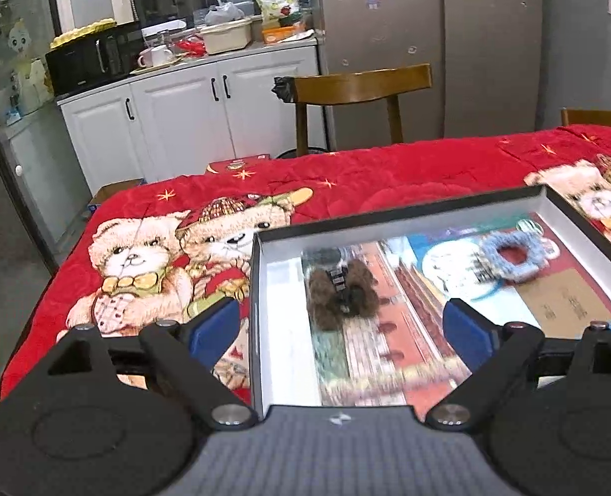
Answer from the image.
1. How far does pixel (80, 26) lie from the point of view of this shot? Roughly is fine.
About 160 centimetres from the camera.
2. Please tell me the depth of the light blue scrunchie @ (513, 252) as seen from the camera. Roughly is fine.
Estimated at 31 centimetres.
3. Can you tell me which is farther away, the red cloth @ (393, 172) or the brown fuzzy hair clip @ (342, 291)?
the red cloth
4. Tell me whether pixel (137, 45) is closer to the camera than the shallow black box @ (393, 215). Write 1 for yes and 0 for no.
0
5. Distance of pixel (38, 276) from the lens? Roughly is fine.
About 153 centimetres from the camera.
